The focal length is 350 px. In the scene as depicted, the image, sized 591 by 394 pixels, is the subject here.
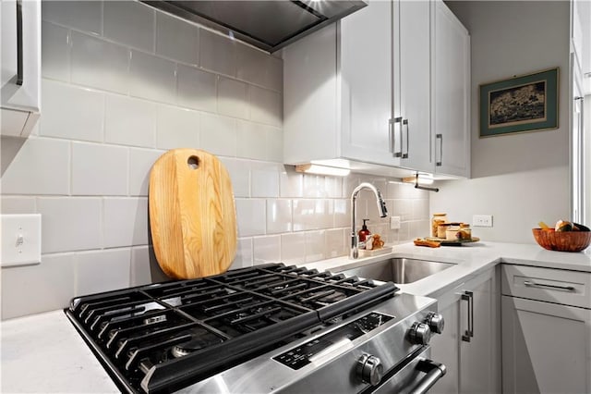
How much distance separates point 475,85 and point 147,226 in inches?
96.9

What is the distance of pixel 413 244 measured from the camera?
2.28 metres

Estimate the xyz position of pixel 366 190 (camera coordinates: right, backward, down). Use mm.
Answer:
(396, -1935, -34)

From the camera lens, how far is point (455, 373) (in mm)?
1316

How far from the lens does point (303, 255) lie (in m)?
1.57

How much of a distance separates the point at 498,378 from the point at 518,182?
1275mm

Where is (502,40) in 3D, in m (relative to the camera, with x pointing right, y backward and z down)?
(1.44, -2.41, -1.09)

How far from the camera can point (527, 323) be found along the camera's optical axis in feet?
5.72

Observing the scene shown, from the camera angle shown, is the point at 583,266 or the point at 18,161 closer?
the point at 18,161

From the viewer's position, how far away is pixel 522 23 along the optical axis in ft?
7.68

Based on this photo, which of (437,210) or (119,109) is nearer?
(119,109)

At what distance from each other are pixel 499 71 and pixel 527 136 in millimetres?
499

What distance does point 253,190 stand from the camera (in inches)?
54.1

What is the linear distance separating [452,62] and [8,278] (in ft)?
8.06

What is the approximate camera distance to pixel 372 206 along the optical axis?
6.55ft

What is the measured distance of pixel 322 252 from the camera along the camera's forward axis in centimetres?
166

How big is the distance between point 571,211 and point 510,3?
1459 mm

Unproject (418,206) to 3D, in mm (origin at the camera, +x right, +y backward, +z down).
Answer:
(906, -2537, 71)

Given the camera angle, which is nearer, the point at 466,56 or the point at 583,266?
the point at 583,266

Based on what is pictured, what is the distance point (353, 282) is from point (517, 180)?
1900 millimetres

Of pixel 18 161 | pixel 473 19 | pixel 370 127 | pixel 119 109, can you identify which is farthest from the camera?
pixel 473 19

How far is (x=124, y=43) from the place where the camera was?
1.04 meters

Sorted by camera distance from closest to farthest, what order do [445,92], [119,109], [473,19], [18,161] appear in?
[18,161] < [119,109] < [445,92] < [473,19]
